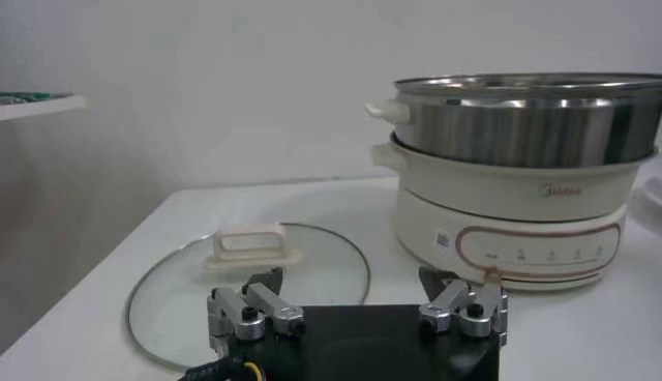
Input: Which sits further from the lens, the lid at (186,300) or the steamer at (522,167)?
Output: lid
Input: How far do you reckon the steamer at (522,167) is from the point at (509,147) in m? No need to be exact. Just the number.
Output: 0.02
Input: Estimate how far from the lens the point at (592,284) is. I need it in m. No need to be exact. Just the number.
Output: 0.39
